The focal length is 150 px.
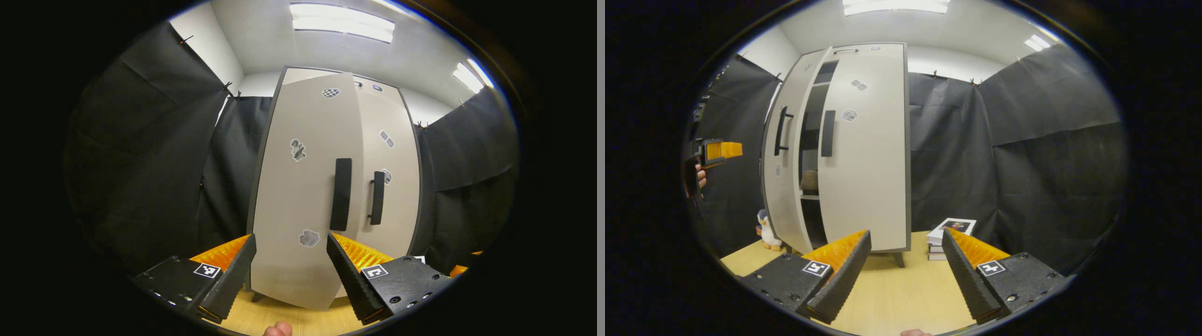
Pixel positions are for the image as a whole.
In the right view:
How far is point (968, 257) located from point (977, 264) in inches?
0.46

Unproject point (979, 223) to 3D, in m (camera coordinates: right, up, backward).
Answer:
(0.554, -0.438, -0.936)

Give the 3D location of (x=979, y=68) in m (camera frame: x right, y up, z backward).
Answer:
(0.800, 1.237, -1.058)

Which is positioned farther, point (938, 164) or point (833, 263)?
point (938, 164)

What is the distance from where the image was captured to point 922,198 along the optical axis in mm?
887

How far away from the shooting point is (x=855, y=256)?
0.302 ft

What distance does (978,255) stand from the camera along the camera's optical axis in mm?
81

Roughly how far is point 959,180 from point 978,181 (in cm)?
13.9

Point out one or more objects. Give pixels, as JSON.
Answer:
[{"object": "penguin toy", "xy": [766, 231]}, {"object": "brown shoe", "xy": [808, 181]}, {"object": "wooden floor", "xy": [894, 298]}, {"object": "white shoe cabinet", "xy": [866, 56]}]

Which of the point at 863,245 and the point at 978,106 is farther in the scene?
the point at 978,106

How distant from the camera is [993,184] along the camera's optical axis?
929mm

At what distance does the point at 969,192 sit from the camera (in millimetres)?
923

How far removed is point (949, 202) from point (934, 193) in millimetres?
128

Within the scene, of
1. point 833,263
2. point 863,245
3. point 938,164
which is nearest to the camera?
point 833,263

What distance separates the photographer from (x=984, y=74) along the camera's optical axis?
1052mm

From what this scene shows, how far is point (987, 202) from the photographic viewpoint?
0.937 m

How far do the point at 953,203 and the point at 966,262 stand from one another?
90.0 centimetres

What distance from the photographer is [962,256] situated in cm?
8.3
